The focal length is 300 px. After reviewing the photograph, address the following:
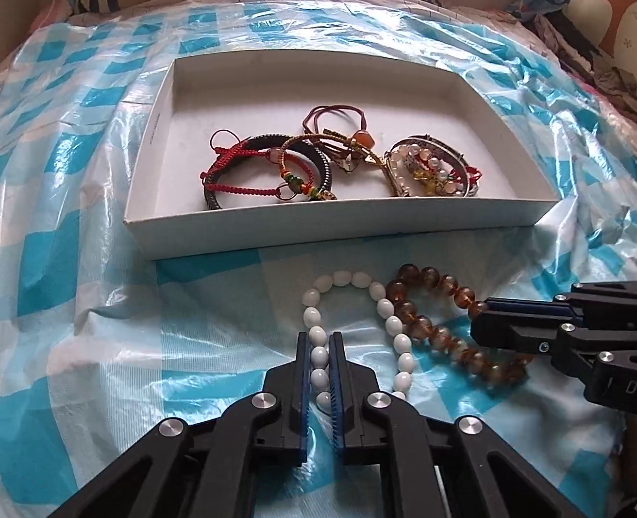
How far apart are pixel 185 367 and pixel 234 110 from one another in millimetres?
196

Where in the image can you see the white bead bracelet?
(356, 334)

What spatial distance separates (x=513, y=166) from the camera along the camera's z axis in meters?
0.220

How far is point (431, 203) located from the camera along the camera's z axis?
0.493 ft

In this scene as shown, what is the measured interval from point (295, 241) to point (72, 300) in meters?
0.126

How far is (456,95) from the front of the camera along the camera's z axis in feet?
0.882

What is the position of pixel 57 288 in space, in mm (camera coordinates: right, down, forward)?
(-144, 15, 117)

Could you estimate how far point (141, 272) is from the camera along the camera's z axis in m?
0.134

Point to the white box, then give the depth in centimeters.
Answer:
(331,232), 15.4 centimeters

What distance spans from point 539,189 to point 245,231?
232 mm

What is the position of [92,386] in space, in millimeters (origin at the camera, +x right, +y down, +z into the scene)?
(-82, 46, 79)

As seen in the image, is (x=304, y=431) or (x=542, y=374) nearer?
(x=304, y=431)

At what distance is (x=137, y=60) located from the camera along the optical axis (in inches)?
11.50

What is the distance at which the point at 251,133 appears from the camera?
0.200 metres

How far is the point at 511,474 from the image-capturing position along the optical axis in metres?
0.046

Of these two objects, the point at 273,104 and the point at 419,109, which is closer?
the point at 273,104

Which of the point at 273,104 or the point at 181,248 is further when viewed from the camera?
the point at 273,104

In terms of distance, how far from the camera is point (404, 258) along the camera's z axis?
162 millimetres
